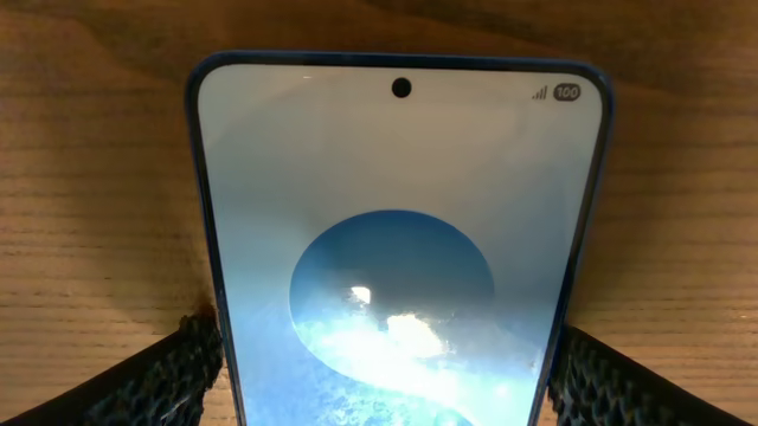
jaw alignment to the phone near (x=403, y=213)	0.5cm right / 4.0cm up
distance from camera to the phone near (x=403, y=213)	7.4cm
